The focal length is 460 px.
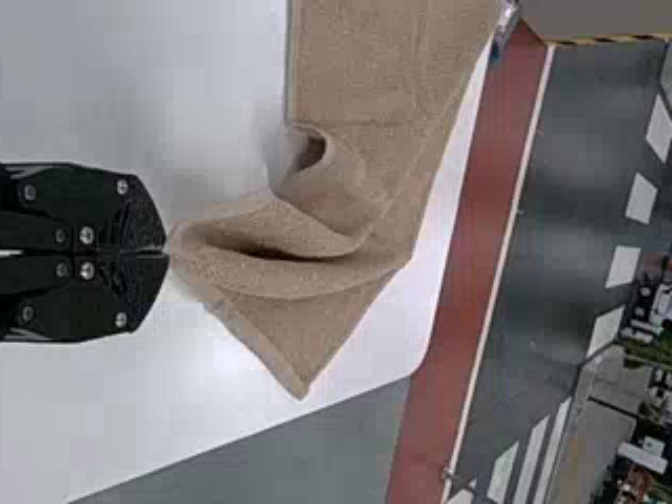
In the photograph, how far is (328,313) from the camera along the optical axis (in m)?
0.452

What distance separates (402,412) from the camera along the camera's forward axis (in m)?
2.435

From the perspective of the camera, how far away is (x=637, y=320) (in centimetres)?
837.7

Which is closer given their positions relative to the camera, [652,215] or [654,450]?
[652,215]

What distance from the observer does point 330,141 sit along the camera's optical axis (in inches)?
14.90

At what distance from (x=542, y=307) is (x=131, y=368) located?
4219mm

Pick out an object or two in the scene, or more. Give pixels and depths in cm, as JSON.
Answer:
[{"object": "towel", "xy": [372, 95], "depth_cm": 42.7}]

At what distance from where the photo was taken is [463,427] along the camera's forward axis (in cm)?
322.0

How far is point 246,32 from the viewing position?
334mm

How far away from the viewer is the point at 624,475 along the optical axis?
428.87 inches

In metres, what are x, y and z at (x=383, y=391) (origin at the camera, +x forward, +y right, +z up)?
(2.239, 0.227, -0.683)

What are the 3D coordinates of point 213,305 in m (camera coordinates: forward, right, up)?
(0.361, -0.099, -0.043)

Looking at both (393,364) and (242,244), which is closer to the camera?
(242,244)

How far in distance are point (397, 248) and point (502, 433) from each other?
4.091 metres

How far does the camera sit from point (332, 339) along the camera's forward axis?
1.518ft

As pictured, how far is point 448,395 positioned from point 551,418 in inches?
125.94

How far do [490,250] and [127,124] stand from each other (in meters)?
2.792

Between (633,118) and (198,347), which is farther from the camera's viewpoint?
(633,118)
